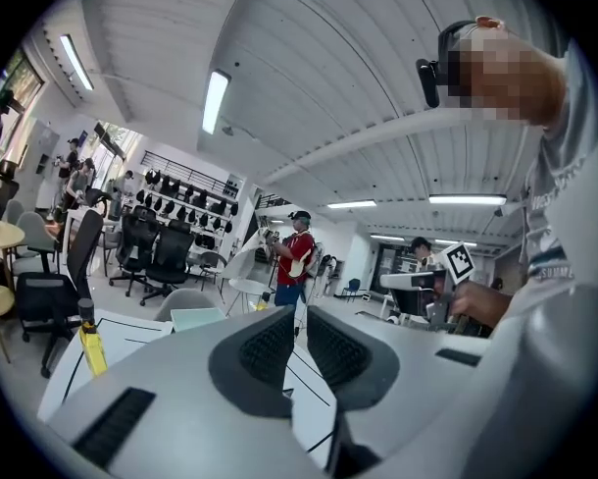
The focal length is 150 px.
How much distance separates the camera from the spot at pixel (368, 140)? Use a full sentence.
In camera coordinates, the spot at pixel (368, 140) has a depth of 1.54 meters.
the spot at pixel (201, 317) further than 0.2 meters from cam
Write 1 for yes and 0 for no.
1
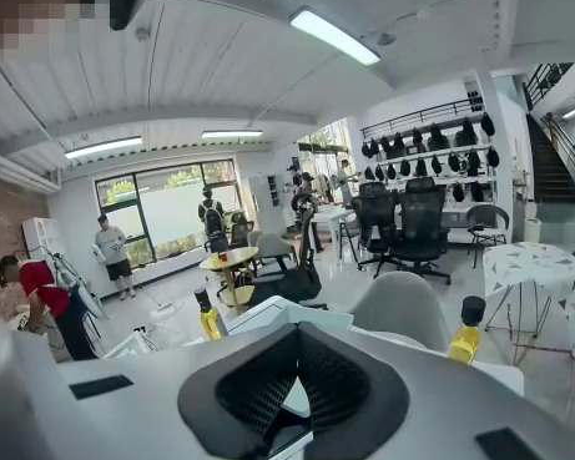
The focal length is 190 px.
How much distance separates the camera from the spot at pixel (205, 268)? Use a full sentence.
In camera coordinates, the spot at pixel (205, 268) has a depth of 1.65 meters.
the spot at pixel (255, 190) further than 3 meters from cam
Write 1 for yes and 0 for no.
1
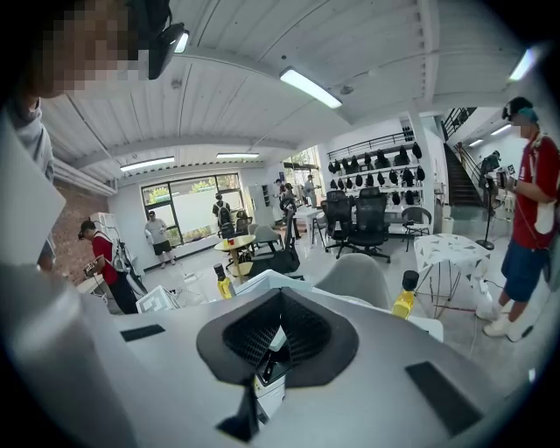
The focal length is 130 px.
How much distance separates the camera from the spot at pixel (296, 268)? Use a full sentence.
In camera coordinates, the spot at pixel (296, 268) has a depth of 1.47 meters.
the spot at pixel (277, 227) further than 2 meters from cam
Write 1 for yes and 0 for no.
1
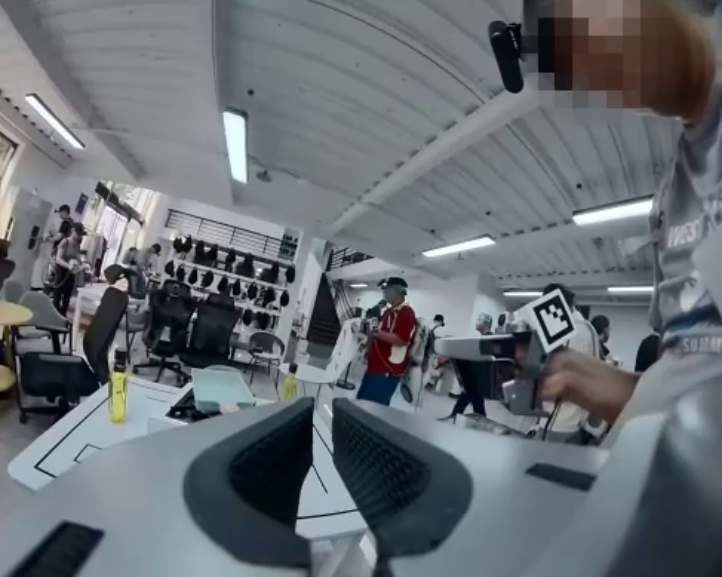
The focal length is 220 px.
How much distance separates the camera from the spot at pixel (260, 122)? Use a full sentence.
In camera coordinates, the spot at pixel (260, 122) has a depth of 1.82 meters.
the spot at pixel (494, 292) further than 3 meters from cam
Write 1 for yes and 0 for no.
1
